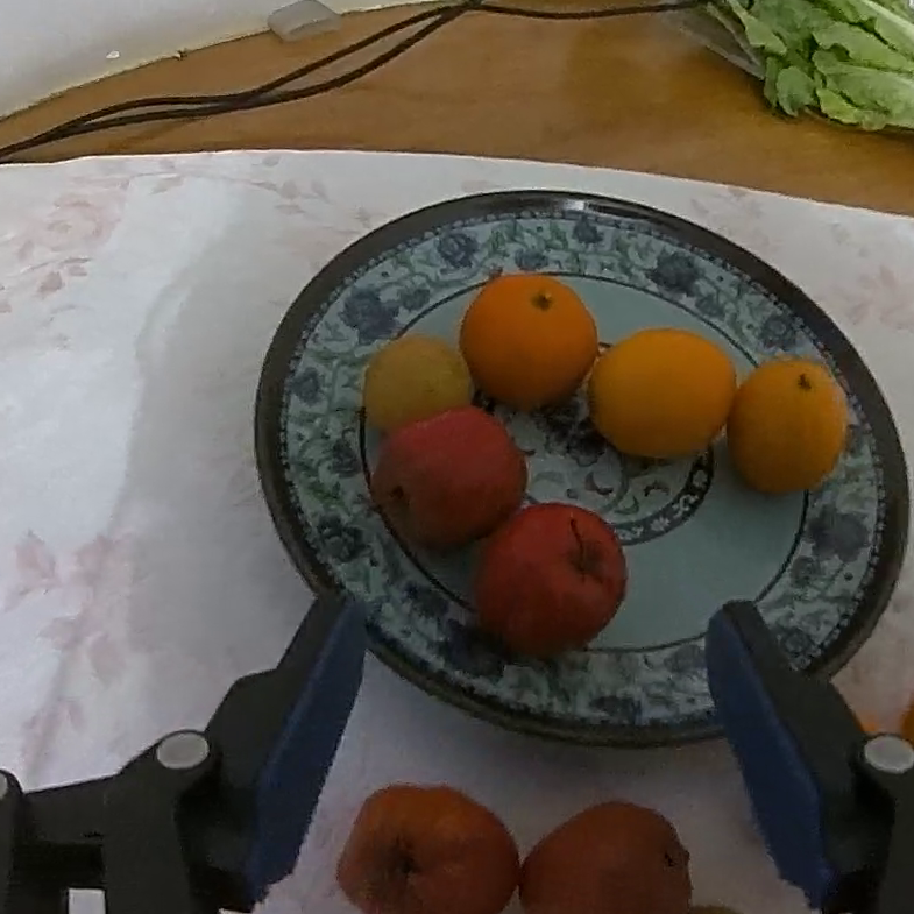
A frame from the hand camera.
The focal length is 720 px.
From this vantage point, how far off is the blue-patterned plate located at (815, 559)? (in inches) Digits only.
6.8
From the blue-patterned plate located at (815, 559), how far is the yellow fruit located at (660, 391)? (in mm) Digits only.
60
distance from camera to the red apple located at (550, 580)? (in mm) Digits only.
135
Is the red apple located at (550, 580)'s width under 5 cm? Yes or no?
yes
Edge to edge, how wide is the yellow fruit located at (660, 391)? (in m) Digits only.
0.037
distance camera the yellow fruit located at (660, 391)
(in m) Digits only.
0.170
